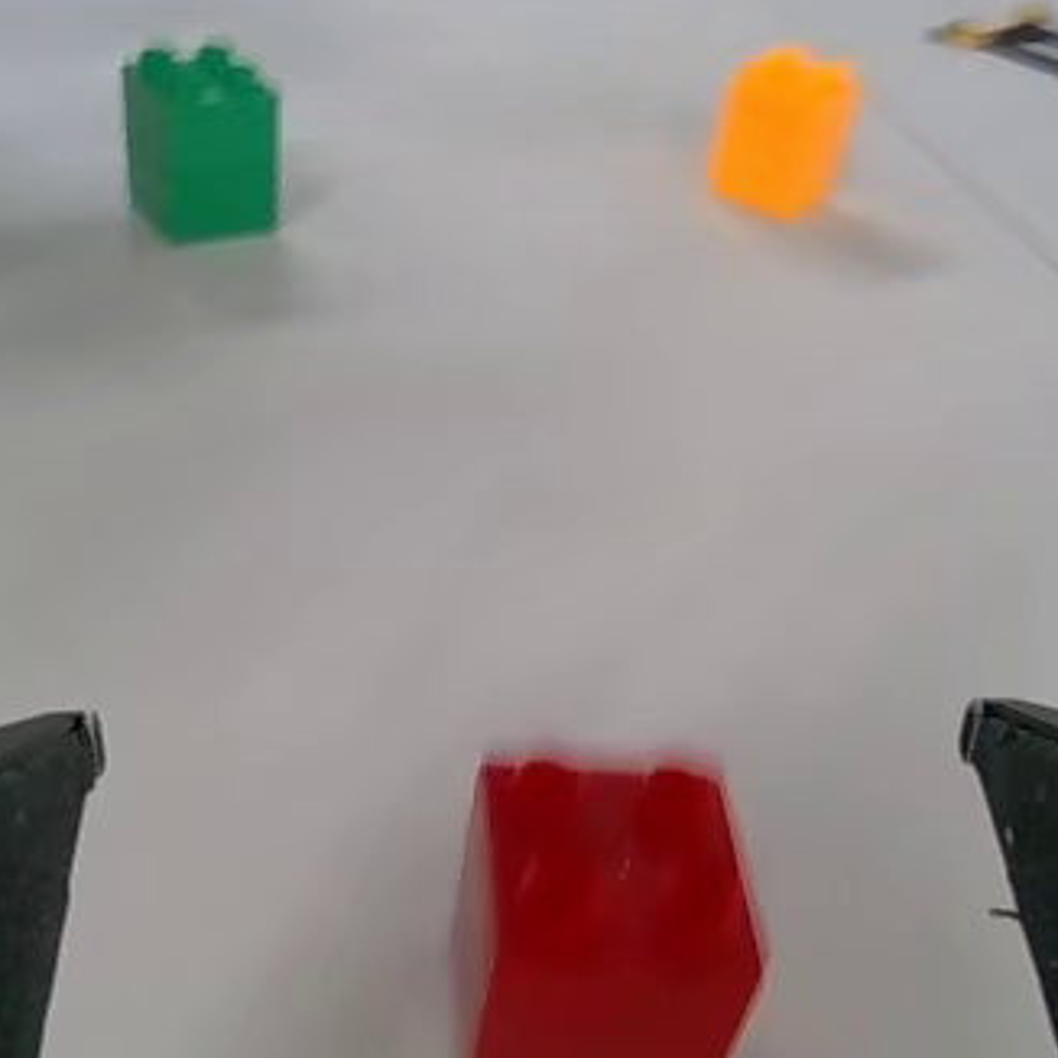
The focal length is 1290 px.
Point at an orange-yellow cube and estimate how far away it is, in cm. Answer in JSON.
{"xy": [793, 102], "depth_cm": 37.8}
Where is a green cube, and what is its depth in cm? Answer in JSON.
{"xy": [199, 111], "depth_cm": 31.4}
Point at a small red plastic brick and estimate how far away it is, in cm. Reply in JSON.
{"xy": [611, 952], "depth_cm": 14.2}
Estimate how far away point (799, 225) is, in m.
0.40
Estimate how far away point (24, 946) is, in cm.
8.6
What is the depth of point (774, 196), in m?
0.40
